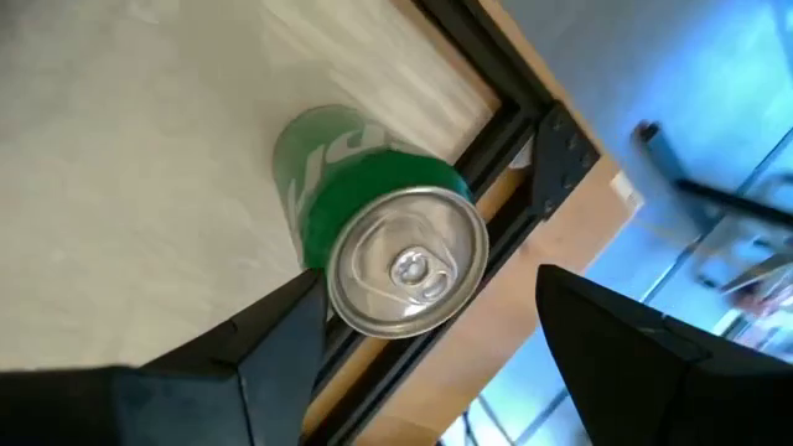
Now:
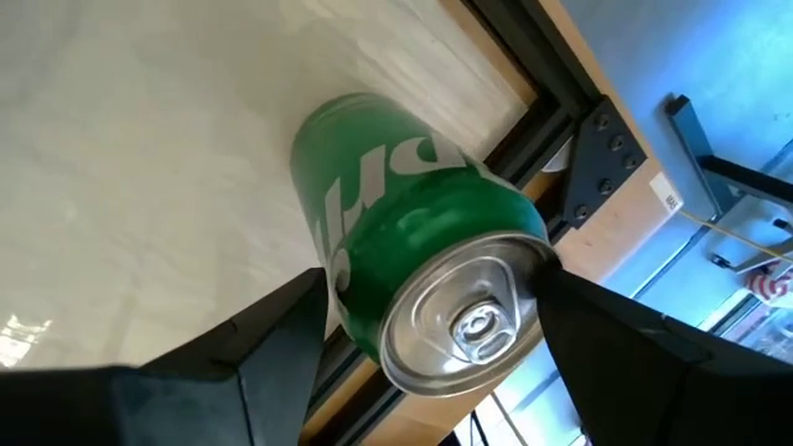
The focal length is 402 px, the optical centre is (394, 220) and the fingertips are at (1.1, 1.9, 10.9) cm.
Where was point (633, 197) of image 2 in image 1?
[596, 194]
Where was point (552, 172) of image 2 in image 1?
[518, 169]
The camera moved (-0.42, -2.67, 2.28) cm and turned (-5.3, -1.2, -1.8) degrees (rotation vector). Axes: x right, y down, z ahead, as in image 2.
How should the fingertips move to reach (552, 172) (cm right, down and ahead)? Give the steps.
Match in image 1: (518, 169)
Lens distortion: small
Without the rotation = (518, 169) rotated by (5.3, 1.2, 1.8) degrees = (532, 134)
Parallax in y = 134 - 172 = -38 px
Pixels from centre = 134 - 220 = -86 px
Depth = (focal length * move down - pixels from centre * move ahead) / parallax = (402 * (-2.67) - (-86) * 2.28) / (-38) = (-1073.34 - (-196.08)) / (-38) = -877.26 / (-38) = 23.1 cm
Right of the camera = (x - centre x) * depth / focal length = (552 - 394) * 23.1 / 402 = 9.1 cm
Down from the camera = (y - centre y) * depth / focal length = (172 - 220) * 23.1 / 402 = -2.8 cm
Offset = (right, down, depth) - fingertips = (9.1, -2.8, 23.1) - (1.1, 1.9, 10.9) = (8.0, -4.7, 12.2) cm
Between the fingers? no
